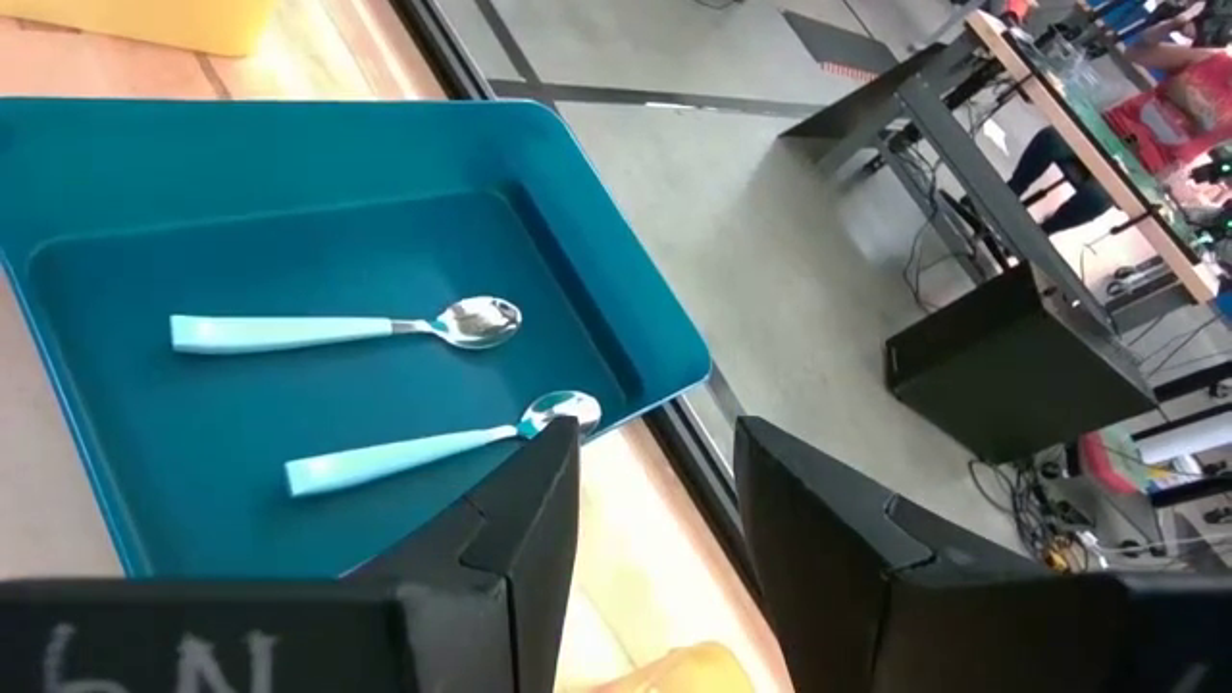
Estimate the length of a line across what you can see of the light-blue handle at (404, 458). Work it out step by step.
Real size ≈ 8.4 cm
Endpoints: (287, 480), (482, 445)
Size in pixels = sqrt((482 - 287)^2 + (480 - 445)^2) = 198 px
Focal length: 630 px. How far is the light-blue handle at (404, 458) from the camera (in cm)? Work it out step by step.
Depth = focal length * real size / size in pixels = 630 * 8.4 / 198 = 26.7 cm
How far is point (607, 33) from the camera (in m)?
2.365
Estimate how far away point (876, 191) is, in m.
3.052
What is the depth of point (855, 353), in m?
2.216
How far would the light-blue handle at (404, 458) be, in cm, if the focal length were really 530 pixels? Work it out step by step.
Depth = focal length * real size / size in pixels = 530 * 8.4 / 198 = 22.5 cm
